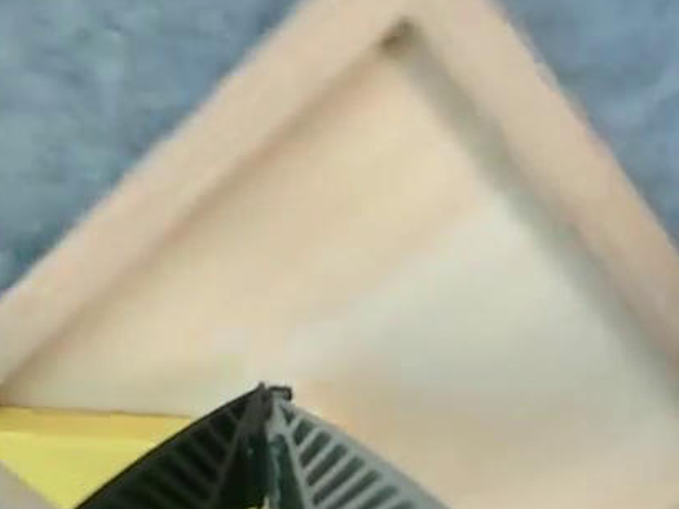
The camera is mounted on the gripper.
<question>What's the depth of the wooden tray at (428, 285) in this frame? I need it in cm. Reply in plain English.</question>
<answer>The camera sees the wooden tray at (428, 285) at a depth of 12.3 cm.</answer>
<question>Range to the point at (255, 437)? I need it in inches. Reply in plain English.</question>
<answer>The point at (255, 437) lies at roughly 4.5 in from the camera.</answer>
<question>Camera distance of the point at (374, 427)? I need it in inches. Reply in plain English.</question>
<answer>From the lens, the point at (374, 427) is about 5.2 in away.</answer>
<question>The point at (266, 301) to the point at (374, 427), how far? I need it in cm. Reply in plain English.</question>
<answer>The direct distance between the point at (266, 301) and the point at (374, 427) works out to 3.1 cm.</answer>
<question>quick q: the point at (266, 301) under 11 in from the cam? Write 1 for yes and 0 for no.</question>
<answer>1</answer>
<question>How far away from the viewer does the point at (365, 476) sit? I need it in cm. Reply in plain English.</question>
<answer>The point at (365, 476) has a depth from the camera of 10.2 cm.</answer>
